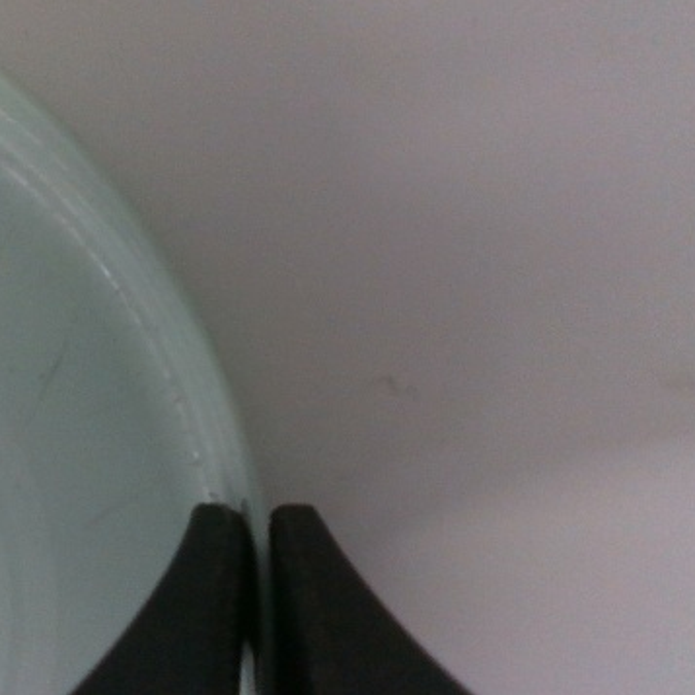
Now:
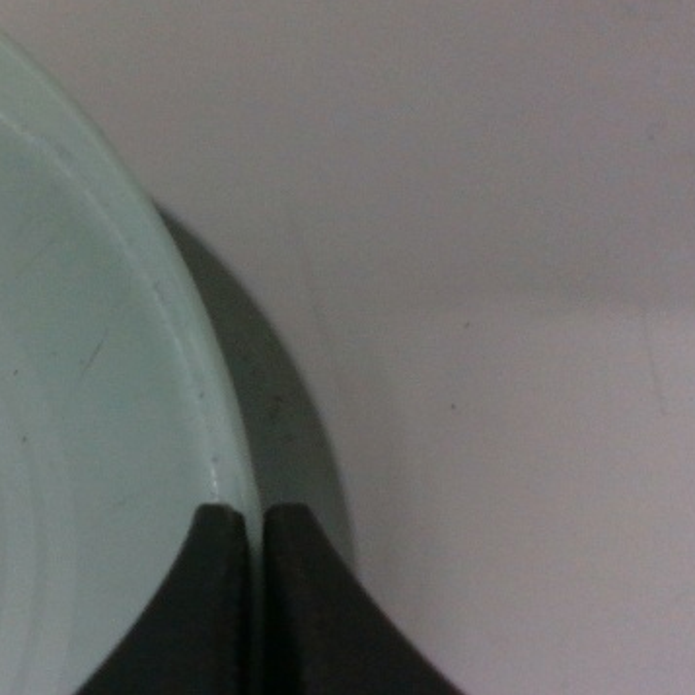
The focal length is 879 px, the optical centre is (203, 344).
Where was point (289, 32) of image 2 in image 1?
out of view
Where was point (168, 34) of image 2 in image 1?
out of view
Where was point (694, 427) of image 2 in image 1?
out of view
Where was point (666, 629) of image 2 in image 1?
out of view
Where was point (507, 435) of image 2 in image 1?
out of view
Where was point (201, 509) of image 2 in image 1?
on the gripper
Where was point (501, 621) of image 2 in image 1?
out of view
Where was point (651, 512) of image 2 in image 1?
out of view
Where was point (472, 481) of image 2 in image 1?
out of view
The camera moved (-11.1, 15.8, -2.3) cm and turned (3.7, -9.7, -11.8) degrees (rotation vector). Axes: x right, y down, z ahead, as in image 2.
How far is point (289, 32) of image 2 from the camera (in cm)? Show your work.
In image 1: out of view, so can't triangulate
Estimated depth ≈ 18.2 cm
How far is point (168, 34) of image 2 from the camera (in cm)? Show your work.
In image 1: out of view, so can't triangulate
Estimated depth ≈ 19.0 cm
